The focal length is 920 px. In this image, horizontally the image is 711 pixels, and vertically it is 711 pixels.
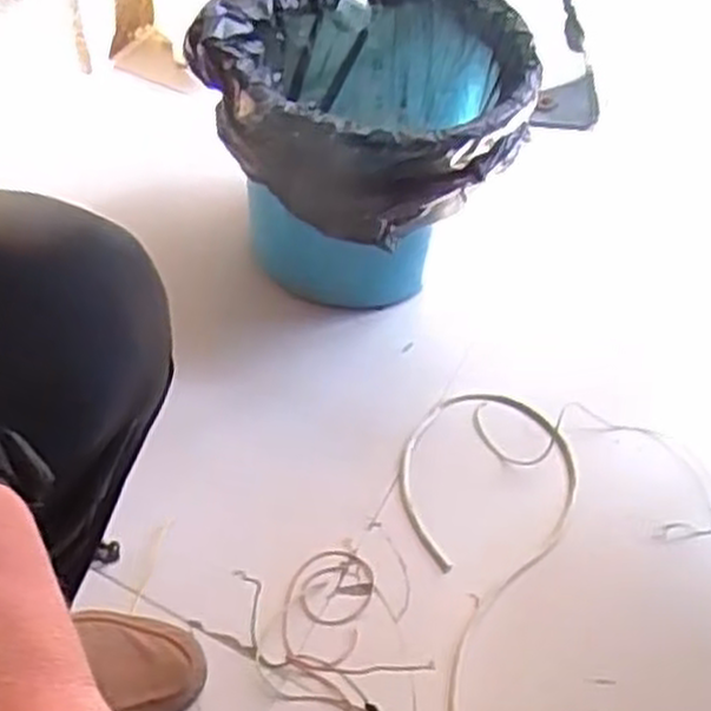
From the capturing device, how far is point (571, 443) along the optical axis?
85.7 cm

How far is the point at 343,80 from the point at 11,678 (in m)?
0.84

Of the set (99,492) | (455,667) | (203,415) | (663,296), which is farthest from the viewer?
(663,296)

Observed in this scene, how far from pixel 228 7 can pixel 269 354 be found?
331 mm

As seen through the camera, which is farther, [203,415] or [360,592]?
[203,415]

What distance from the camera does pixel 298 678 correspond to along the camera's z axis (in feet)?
2.33

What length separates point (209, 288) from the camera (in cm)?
93.0

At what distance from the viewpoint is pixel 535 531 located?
81.2 centimetres

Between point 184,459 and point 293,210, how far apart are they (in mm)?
251

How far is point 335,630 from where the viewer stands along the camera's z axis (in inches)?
29.05

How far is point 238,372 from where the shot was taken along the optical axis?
36.34 inches

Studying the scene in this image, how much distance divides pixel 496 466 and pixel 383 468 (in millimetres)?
104

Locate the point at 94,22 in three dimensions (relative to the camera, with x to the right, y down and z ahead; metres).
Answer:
(-0.320, -0.408, 1.112)

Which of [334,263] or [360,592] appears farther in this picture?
[334,263]

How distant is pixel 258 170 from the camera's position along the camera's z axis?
2.615 feet

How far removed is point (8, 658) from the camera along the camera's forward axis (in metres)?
0.21

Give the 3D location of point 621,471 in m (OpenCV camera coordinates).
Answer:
(0.237, 0.104, 0.851)

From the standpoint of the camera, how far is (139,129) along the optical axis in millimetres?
1174

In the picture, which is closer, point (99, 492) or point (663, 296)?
point (99, 492)

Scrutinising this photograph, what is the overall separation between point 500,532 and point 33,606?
0.63m

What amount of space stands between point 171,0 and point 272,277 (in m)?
0.56

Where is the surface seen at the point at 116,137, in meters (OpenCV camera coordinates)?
(-0.311, -0.283, 1.174)

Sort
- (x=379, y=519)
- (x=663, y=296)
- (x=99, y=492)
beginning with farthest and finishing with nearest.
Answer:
1. (x=663, y=296)
2. (x=379, y=519)
3. (x=99, y=492)
